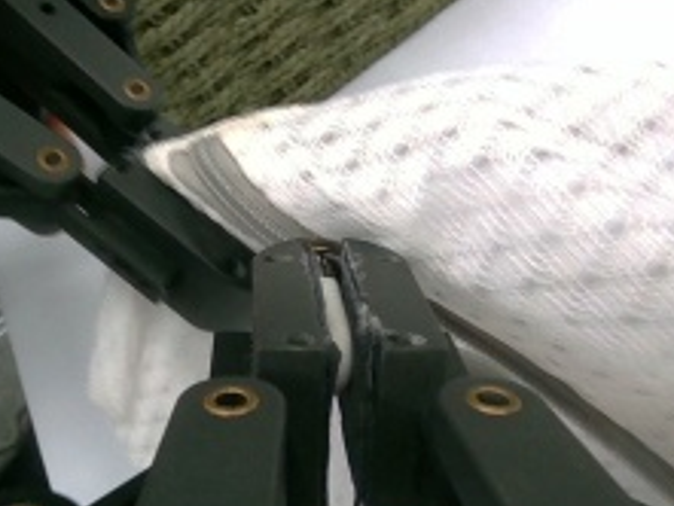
What is the direct line distance between the spot at (x=620, y=16) and the spot at (x=437, y=291) (cm)? Just the number.

17.8

Along the viewing direction, how far away is the spot at (x=221, y=409) (cm)? Just the number.

6.8

Depth check: which is nearer the camera, the spot at (x=361, y=16) or the spot at (x=245, y=214)?

spot at (x=245, y=214)

Which is closest to the camera between the spot at (x=309, y=370) and the spot at (x=620, y=16)?

spot at (x=309, y=370)

Find the depth of the spot at (x=437, y=291). Use cm. Just the number.

11.6

